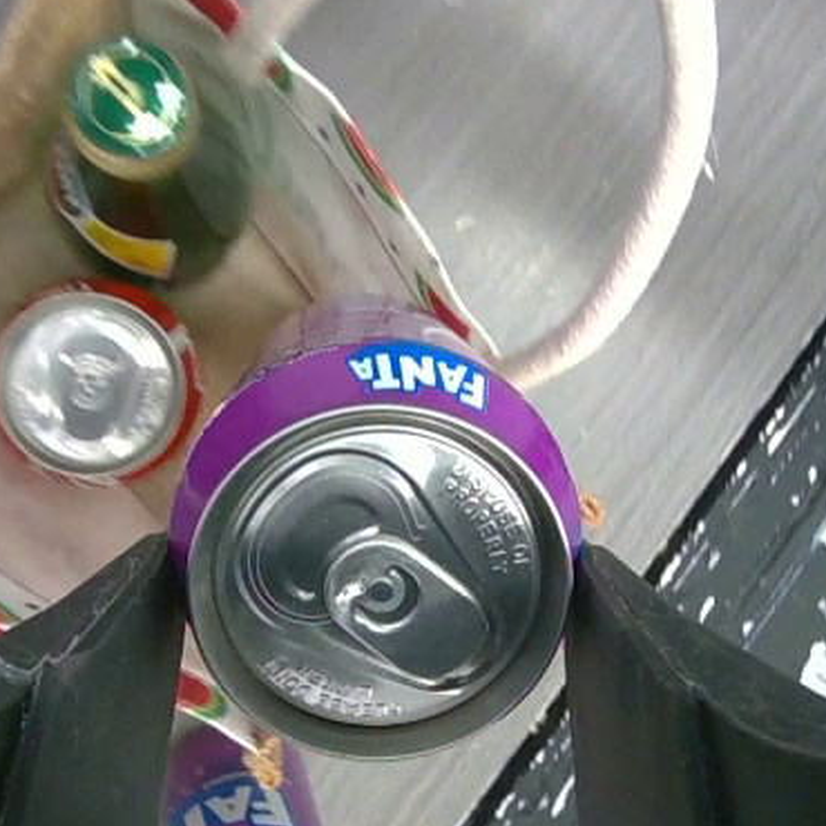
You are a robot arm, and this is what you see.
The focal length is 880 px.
Determine whether the can at (373, 525) is narrower than 8 cm. True or false?

true

I want the one farther from the camera, the green Perrier bottle or the can at (373, 525). Reply in plain English.

Checking the green Perrier bottle against the can at (373, 525), the farther from the camera turns out to be the green Perrier bottle.

